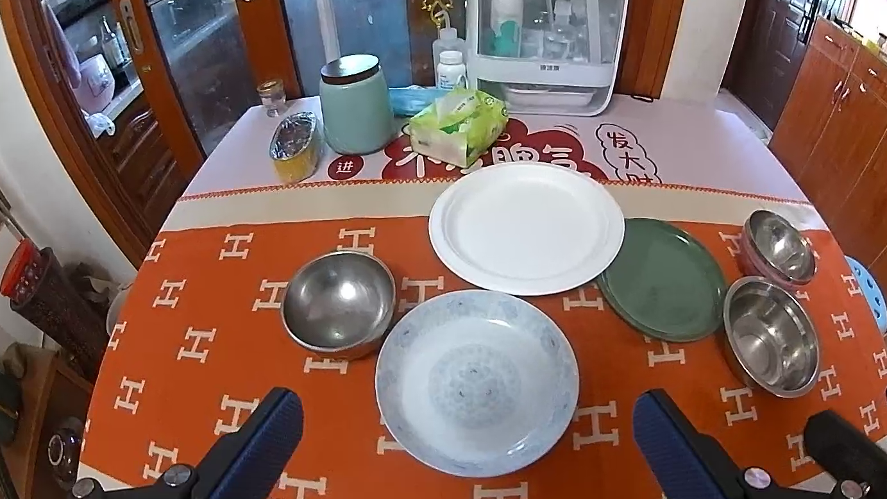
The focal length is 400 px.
[request] Estimate, in the real 3D scene, the distance from the white plate at (526, 228) to the large steel bowl at (771, 336). [cm] Number only.
[reply] 34.0
[request] From this photo, how wide is the white plate at (526, 228) in cm? Number only.
[reply] 22.7
[request] Work out how far the small steel bowl at (337, 303) is from the patterned plate at (476, 381). [cm] Number only.
[reply] 15.5
[request] How far back from the lens is the small steel bowl at (337, 303) in cm? Number only.
[reply] 37.7
[request] How far is it from the orange cloth at (209, 358) over to the pink-sided bowl at (778, 245) in cm? Number only.
[reply] 71.7
[request] What's the z-distance of the large steel bowl at (771, 336) from the camera in cm? Number only.
[reply] 36.7
[request] Okay, the green plate at (662, 280) versus the patterned plate at (476, 381): which one's closer to the camera?
[reply] patterned plate
